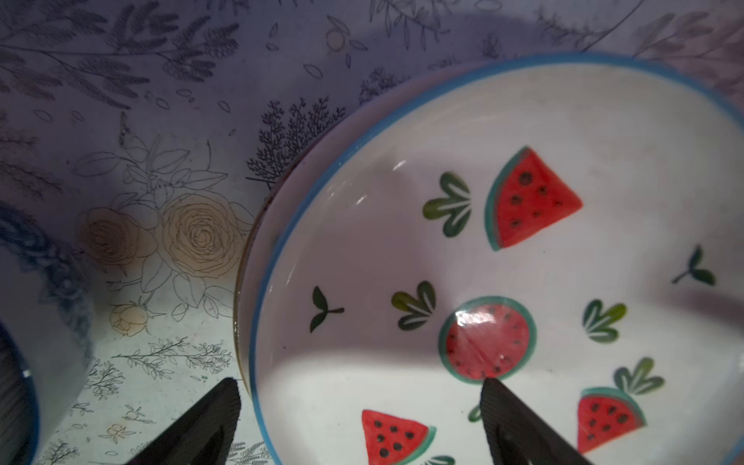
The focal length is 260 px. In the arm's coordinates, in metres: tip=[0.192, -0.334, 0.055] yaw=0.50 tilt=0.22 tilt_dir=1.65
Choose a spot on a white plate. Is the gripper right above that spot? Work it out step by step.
White plate: at (636, 138)
Going straight down, the gripper lands at: (355, 359)
Offset right in the image ≈ 0.096 m
Offset up in the image ≈ 0.082 m
Image right, in the arm's axes = (cos(yaw), sin(yaw)) = (cos(0.50), sin(0.50)) = (0.878, 0.479)
Image up, in the arm's axes = (-sin(yaw), cos(yaw)) = (-0.479, 0.878)
Move = offset right * image right + offset up * image up = 0.096 * (0.878, 0.479) + 0.082 * (-0.479, 0.878) = (0.045, 0.118) m
Target = tip + move = (0.192, -0.334) + (0.045, 0.118) = (0.237, -0.216) m
Distance to move = sqrt(0.045^2 + 0.118^2) = 0.126 m
Lined up (within 0.02 m)? 0.126 >= 0.02, so no
